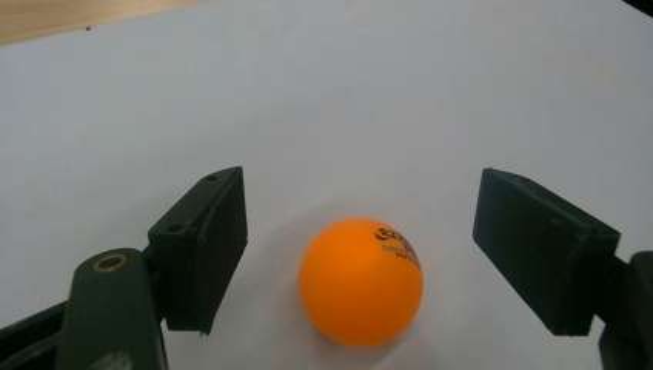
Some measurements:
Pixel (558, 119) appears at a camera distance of 19.9 cm.
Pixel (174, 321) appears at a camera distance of 7.0 cm.
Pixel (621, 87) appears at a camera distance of 22.5 cm.
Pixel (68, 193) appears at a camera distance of 13.5 cm.
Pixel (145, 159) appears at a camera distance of 14.8 cm.
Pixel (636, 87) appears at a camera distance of 22.7 cm.
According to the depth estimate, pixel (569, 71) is 22.7 cm from the camera.
